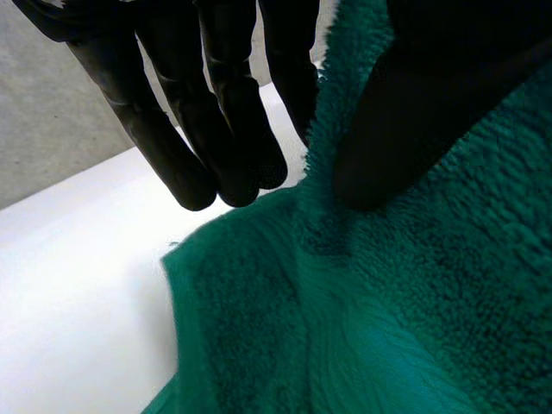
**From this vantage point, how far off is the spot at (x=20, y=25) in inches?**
16.9

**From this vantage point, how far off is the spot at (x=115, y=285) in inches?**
12.2

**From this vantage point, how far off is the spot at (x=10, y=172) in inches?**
19.6

